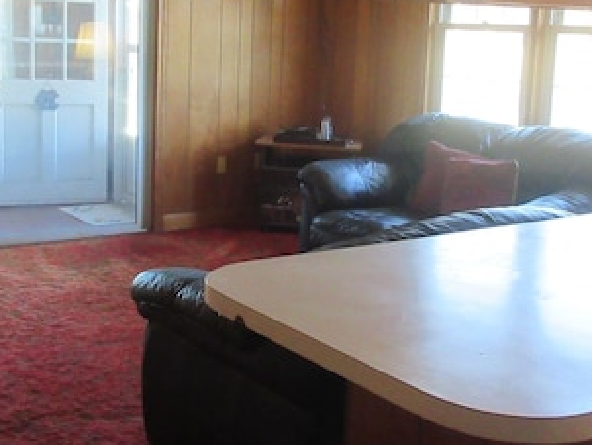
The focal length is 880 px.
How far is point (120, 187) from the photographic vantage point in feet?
20.7

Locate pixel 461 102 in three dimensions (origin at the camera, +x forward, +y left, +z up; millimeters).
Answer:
(5751, -1095, 793)

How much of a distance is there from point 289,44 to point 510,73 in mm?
1743

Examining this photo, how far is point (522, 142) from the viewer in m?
4.56

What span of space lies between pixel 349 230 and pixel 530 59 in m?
1.69

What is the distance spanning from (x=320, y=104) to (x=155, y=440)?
13.4ft

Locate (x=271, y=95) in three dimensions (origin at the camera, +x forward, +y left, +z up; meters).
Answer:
(6.37, 0.18, 0.94)

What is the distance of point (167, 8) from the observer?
576 centimetres

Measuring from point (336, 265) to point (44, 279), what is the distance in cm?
333

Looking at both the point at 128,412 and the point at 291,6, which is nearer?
the point at 128,412

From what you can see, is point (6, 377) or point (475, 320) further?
point (6, 377)

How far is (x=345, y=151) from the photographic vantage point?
19.3ft

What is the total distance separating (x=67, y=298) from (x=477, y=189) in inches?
84.0

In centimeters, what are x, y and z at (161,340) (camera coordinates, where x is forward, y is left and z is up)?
(283, 43, -37)

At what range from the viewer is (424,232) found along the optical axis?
282 cm

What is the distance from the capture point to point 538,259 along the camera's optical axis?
6.44 feet

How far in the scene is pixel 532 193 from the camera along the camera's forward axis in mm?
4389

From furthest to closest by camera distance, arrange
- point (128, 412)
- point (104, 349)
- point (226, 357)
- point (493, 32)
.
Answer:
point (493, 32)
point (104, 349)
point (128, 412)
point (226, 357)

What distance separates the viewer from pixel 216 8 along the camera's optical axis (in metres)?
5.98

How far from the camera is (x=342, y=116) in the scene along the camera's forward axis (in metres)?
6.50

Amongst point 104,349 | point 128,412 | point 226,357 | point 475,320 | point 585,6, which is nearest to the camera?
point 475,320

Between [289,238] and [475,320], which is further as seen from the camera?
[289,238]

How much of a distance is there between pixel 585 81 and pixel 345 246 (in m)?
3.20
